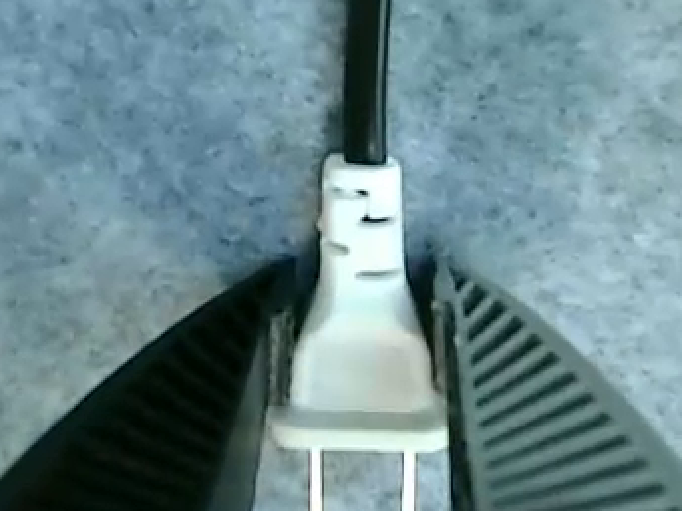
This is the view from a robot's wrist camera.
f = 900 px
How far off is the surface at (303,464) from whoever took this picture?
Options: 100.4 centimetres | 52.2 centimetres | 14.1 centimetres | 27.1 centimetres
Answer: 14.1 centimetres
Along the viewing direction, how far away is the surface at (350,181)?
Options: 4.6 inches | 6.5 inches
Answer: 4.6 inches
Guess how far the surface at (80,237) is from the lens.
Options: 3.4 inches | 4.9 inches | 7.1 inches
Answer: 4.9 inches
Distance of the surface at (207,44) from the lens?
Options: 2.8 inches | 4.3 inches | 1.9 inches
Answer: 4.3 inches
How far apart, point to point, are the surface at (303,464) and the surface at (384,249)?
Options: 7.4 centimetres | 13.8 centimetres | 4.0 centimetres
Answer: 4.0 centimetres
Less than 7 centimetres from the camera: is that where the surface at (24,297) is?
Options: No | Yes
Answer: No
